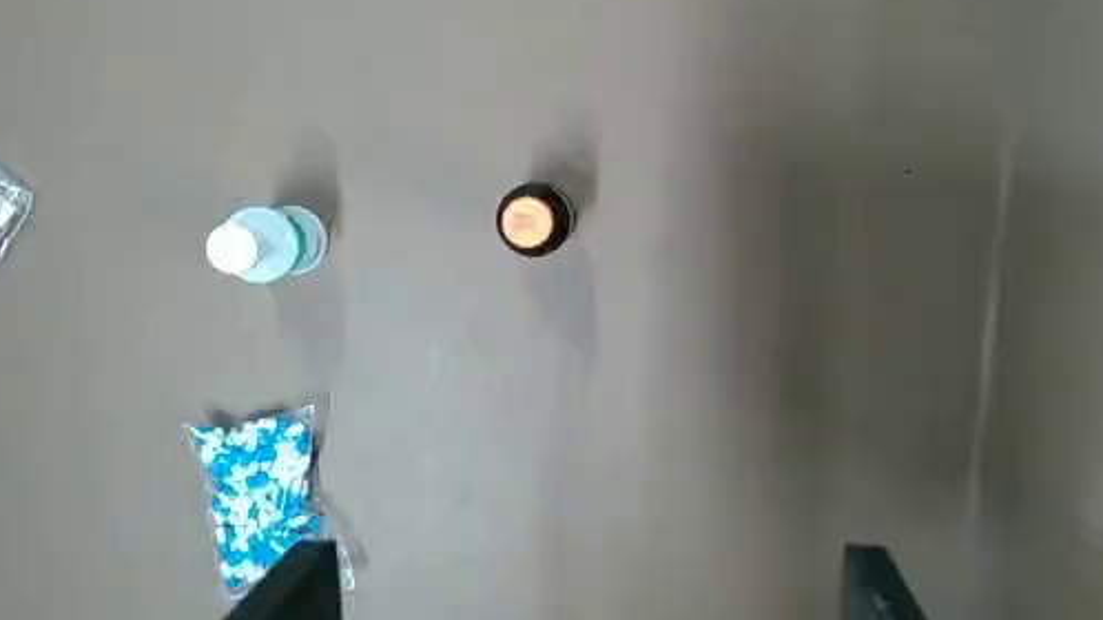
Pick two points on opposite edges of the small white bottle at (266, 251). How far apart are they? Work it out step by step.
True size ≈ 4.4 cm
Endpoints: (266, 209), (266, 282)
Apparent size = 282 - 209 = 73 px
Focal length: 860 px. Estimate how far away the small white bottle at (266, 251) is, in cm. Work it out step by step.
Depth = focal length * true size / apparent size = 860 * 4.4 / 73 = 51.8 cm
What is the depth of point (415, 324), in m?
0.59
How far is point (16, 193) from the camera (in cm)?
57.8
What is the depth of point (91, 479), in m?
0.60
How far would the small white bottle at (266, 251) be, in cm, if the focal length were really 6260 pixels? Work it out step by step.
Depth = focal length * true size / apparent size = 6260 * 4.4 / 73 = 377.3 cm
